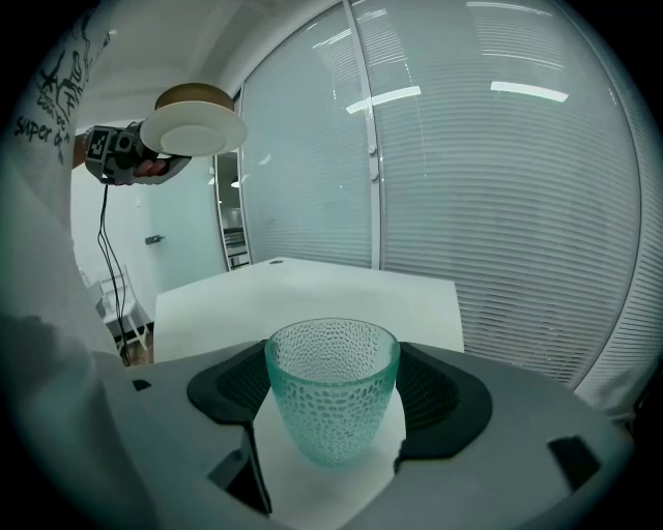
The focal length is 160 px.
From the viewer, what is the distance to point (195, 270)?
64.10 inches

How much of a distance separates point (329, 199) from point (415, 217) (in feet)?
1.243

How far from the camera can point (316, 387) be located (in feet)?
0.170

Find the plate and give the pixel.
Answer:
(196, 129)

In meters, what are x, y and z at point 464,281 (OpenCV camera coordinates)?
(0.436, 0.054, 0.428)

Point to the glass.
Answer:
(334,384)

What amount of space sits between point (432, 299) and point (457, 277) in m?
0.237

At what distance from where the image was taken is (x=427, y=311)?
0.894 ft

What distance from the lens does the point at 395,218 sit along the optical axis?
0.530 m

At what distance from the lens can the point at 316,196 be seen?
0.723m

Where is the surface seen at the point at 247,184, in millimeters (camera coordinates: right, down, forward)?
(-681, -638, 1087)

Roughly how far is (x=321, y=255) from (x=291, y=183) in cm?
43.4

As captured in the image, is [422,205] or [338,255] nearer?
[422,205]

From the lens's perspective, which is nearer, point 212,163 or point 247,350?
point 247,350

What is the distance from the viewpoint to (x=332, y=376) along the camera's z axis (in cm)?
10.3

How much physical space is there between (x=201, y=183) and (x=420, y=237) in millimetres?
2402

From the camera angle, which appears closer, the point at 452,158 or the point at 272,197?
the point at 452,158

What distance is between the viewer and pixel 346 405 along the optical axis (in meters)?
0.052

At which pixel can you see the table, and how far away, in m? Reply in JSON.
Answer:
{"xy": [311, 295], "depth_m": 0.385}

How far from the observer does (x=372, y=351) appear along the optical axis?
0.310 ft
